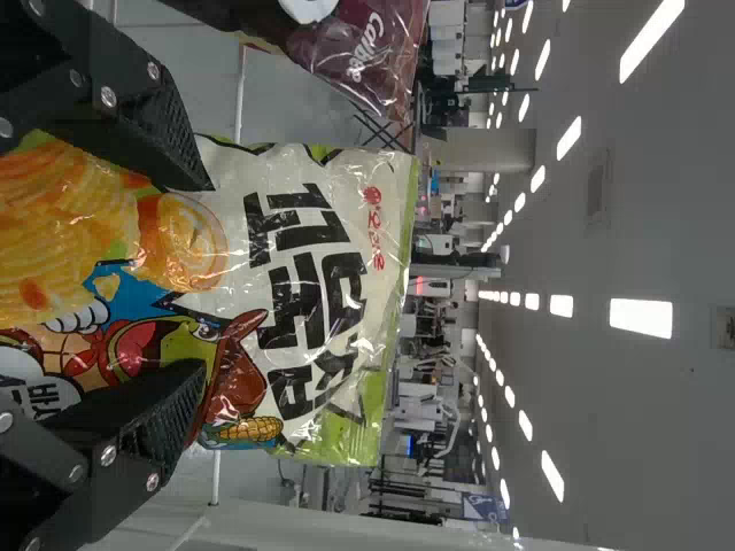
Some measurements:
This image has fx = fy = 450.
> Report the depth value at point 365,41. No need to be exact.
0.21 m.
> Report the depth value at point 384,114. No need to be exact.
0.22 m.
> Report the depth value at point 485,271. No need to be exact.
4.14 m.
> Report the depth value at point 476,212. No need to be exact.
6.87 m.
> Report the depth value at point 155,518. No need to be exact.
0.22 m.
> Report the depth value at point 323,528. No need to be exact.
0.22 m.
